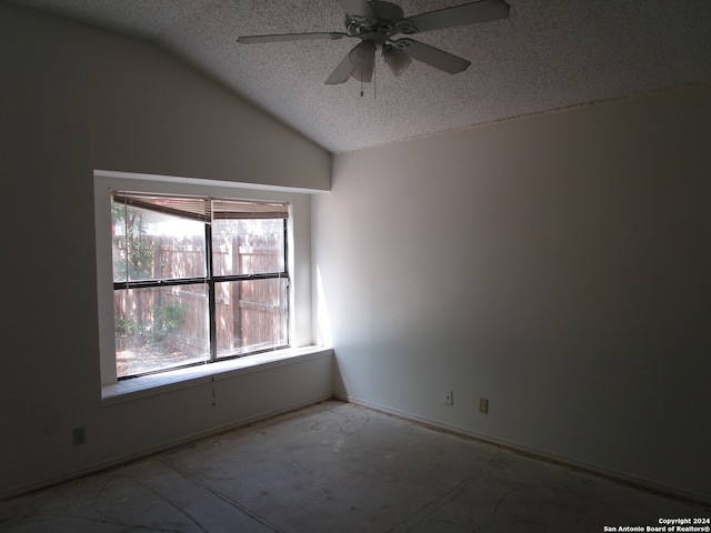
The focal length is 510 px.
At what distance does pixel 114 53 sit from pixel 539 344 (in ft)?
11.3

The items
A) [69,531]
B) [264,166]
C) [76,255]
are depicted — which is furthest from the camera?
[264,166]

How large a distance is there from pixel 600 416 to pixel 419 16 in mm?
2649

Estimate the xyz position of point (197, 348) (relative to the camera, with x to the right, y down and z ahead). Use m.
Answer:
(-1.35, 0.70, 4.32)

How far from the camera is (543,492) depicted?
9.87 ft

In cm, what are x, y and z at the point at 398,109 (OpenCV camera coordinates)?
(31, -115, 369)

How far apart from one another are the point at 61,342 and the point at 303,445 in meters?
1.79

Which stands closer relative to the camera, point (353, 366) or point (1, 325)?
point (1, 325)

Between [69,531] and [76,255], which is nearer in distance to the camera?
[69,531]

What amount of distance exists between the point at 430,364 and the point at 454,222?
1161 mm

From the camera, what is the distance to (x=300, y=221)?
4977mm

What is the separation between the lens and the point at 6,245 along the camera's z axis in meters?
2.93

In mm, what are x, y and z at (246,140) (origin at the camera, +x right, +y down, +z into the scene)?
(-880, -1014, 4066)

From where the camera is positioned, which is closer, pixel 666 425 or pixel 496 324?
pixel 666 425

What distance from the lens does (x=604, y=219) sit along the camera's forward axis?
10.3 ft

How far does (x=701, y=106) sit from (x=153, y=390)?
3.88 m

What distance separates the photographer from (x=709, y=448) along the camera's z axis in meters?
2.82

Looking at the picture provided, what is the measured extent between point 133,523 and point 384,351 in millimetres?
2331

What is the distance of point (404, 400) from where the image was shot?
169 inches

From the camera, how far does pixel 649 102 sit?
295 cm

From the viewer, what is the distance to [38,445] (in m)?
3.07

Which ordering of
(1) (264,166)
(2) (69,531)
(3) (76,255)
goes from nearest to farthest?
1. (2) (69,531)
2. (3) (76,255)
3. (1) (264,166)

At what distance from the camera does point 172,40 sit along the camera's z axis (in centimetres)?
342
